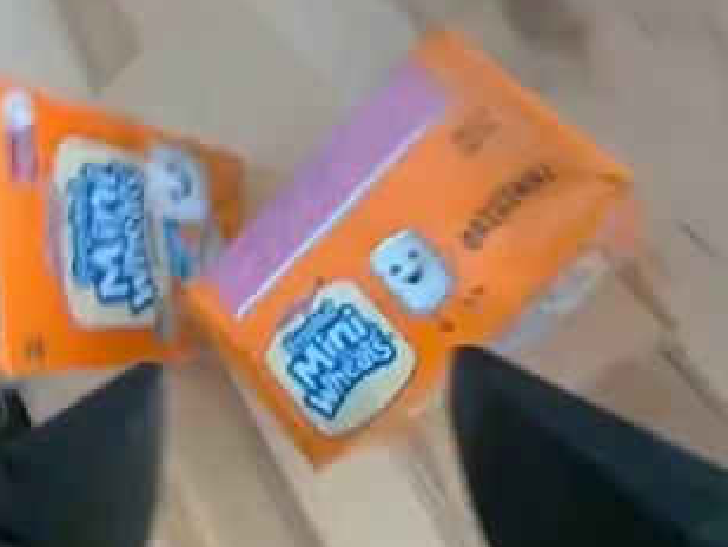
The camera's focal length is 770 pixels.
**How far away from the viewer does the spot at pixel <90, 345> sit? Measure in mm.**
189

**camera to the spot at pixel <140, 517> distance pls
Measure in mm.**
91

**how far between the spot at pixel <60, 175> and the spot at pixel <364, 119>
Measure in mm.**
93

